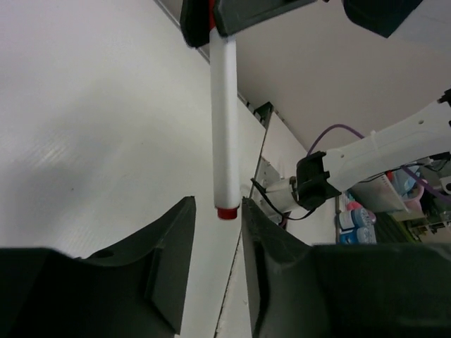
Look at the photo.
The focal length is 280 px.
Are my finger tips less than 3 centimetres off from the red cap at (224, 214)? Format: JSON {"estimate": true}
